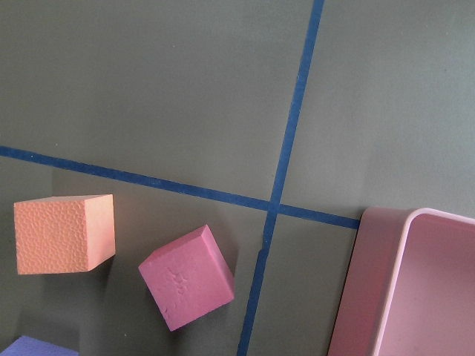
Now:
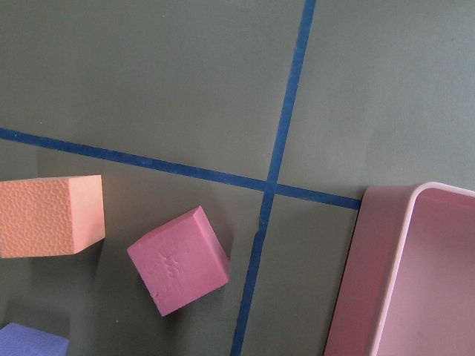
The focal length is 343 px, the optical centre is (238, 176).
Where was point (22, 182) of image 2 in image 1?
[41, 203]
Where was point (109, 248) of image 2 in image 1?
[119, 264]
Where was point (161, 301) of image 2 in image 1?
[170, 316]
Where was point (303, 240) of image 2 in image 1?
[305, 258]
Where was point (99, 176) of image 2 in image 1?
[110, 196]
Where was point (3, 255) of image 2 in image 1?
[20, 272]
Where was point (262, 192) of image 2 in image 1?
[265, 212]
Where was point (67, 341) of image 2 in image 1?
[76, 354]
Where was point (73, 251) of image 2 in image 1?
[88, 268]
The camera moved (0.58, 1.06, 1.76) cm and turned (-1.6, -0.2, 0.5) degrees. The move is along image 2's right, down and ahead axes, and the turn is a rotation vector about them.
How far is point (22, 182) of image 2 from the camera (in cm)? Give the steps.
Same point in image 1: (41, 203)
Lens distortion: small
Without the rotation = (41, 203) rotated by (1.6, 0.2, -0.5) degrees = (43, 195)
Disparity in x = 43 − 22 = 21 px
Pixels from centre = 43 − 238 = -195 px
Depth = (focal length × move right − pixels from centre × move ahead) / disparity = (343 × 0.58 − (-195) × 1.76) / 21 = (198.94 − (-343.2)) / 21 = 542.14 / 21 = 25.8 cm
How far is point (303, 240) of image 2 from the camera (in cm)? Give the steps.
Same point in image 1: (305, 258)
Lens distortion: small
Without the rotation = (305, 258) rotated by (1.6, 0.2, -0.5) degrees = (306, 247)
Disparity in y = 247 − 240 = 7 px, too small to triangulate
Depth ≈ 33.0 cm
